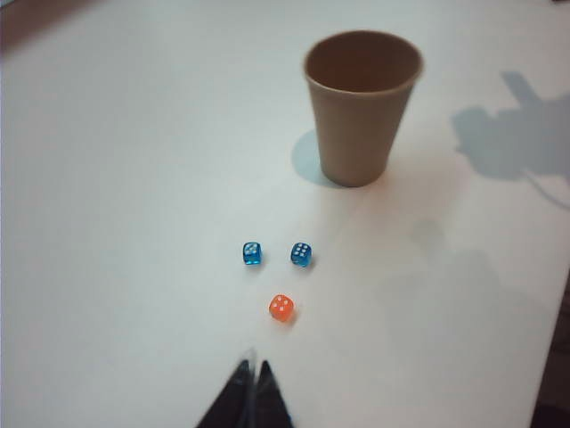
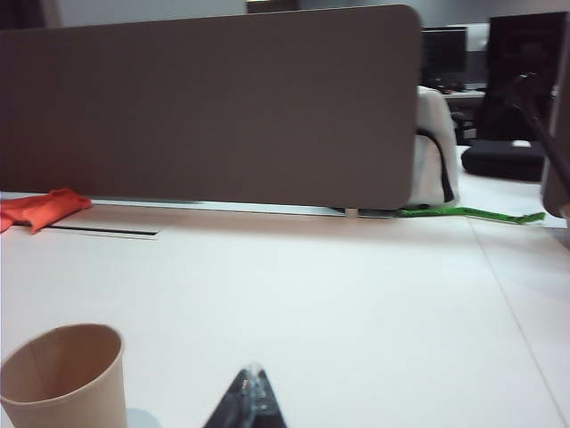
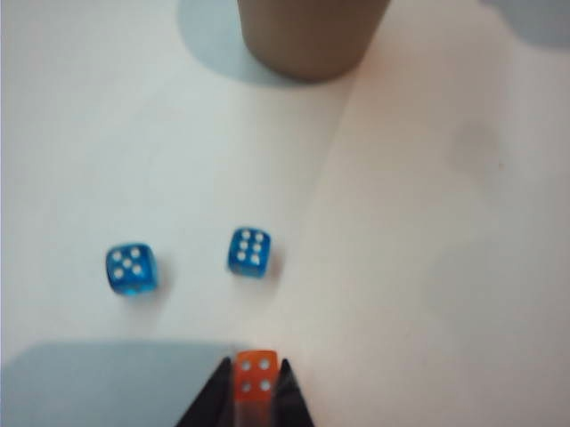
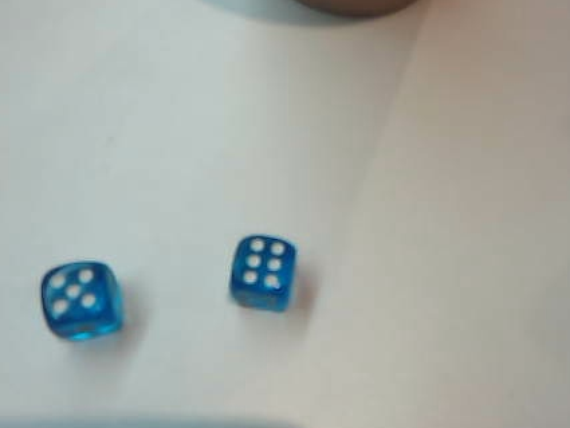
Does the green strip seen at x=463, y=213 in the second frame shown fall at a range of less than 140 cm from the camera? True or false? true
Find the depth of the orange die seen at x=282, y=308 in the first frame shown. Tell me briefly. The orange die seen at x=282, y=308 in the first frame shown sits about 24.7 cm away.
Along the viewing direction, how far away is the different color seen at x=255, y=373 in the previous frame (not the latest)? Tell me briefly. It's 10.4 cm away.
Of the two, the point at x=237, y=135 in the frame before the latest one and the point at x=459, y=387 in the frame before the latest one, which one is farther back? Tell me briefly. Looks like the point at x=237, y=135 in the frame before the latest one.
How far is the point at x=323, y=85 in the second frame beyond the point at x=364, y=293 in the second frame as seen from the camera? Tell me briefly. The point at x=323, y=85 in the second frame sits 16.2 cm further back.
